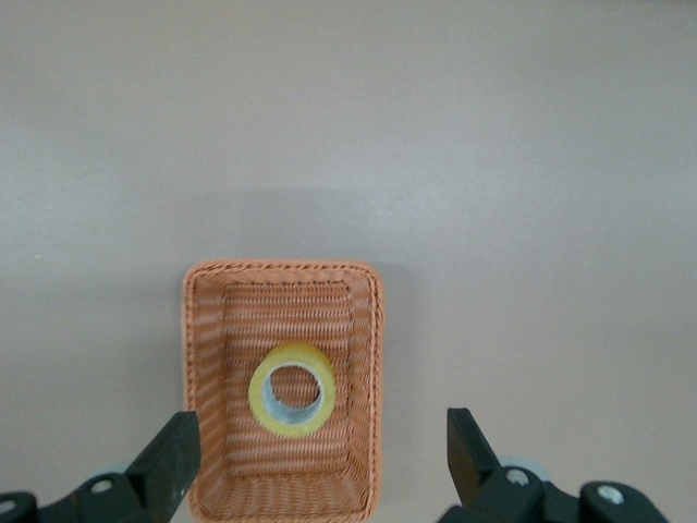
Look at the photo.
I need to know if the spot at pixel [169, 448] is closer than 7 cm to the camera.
No.
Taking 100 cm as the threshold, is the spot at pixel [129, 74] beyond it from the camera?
No.
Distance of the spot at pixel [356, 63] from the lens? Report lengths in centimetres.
Roughly 55.6 cm.
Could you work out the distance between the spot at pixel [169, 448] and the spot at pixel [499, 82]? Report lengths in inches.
approx 23.2 in
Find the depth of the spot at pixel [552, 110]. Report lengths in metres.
Around 0.569 m.
